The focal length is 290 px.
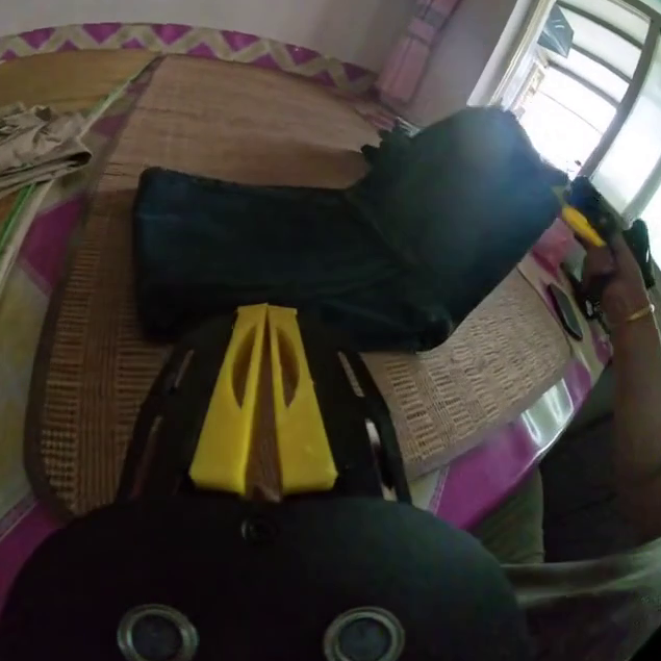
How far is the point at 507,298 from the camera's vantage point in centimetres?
56.2

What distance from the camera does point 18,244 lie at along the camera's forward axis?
0.196m

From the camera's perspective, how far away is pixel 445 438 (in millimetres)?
308

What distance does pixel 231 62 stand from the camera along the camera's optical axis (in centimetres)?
110.1

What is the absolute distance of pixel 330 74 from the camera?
1425 mm

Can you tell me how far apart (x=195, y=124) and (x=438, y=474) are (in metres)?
0.741

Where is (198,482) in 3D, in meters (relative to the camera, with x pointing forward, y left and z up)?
(0.059, 0.029, -0.036)

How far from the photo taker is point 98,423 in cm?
16.8

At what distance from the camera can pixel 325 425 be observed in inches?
3.04

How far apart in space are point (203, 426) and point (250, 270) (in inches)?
9.05

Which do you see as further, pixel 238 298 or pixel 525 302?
pixel 525 302

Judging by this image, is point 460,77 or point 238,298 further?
point 460,77

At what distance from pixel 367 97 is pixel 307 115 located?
1.187m

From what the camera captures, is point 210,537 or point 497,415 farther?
point 497,415

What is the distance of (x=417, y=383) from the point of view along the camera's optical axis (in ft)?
1.104

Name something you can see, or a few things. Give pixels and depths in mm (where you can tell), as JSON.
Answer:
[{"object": "folded blue denim jeans", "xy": [255, 255], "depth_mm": 294}, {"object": "window", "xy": [652, 138]}, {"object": "woven straw mat", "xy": [443, 389], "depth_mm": 347}]

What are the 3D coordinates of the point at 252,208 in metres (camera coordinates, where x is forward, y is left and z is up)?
(0.334, 0.093, 0.151)

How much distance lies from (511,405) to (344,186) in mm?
479
